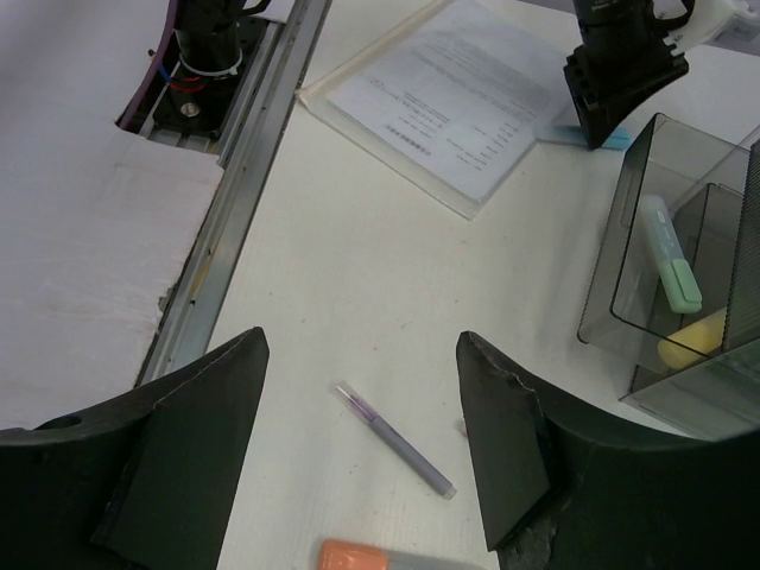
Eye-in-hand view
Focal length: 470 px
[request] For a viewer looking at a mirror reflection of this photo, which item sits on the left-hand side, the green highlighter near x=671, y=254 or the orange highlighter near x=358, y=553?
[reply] the green highlighter
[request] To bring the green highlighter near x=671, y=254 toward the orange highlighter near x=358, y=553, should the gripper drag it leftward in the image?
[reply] yes
